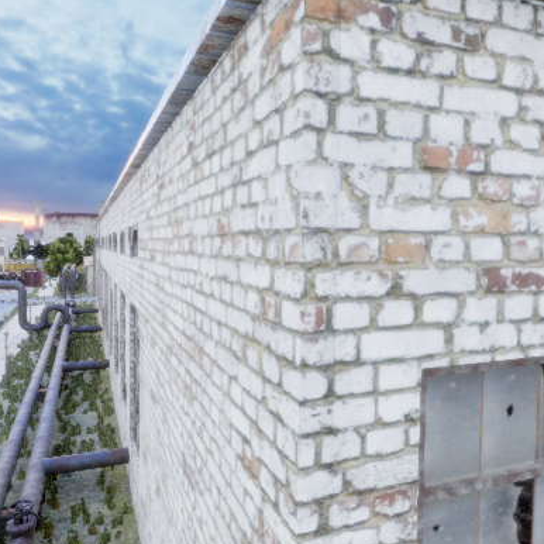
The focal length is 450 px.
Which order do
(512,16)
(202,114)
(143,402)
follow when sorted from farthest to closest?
(143,402) > (202,114) > (512,16)

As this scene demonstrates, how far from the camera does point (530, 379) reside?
14.8m

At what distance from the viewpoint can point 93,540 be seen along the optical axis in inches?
523

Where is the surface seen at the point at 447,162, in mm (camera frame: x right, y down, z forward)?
(1406, -886, 3757)

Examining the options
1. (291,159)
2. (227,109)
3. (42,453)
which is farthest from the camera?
(42,453)

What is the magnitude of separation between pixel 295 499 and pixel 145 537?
35.5 feet

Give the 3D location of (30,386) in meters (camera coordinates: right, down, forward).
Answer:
(-12.88, 6.10, 23.13)

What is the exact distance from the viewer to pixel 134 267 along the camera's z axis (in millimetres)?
13840

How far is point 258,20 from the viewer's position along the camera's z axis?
13.0 feet

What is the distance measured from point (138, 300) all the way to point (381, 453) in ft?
34.1

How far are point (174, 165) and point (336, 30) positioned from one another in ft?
16.0

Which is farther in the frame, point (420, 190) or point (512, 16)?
point (512, 16)

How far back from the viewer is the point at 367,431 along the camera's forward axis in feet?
11.8

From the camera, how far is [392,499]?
374cm

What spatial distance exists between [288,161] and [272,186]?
0.34 m

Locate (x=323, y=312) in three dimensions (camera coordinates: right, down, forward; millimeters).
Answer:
(370, 298, 3390)

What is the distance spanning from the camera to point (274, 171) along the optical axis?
371 centimetres

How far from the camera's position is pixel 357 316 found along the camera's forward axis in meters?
3.51

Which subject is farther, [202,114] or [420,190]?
[202,114]

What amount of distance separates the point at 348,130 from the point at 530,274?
2186mm

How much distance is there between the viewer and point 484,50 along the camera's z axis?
3836mm

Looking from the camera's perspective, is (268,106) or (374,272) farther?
(268,106)

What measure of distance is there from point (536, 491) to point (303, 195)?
778 cm
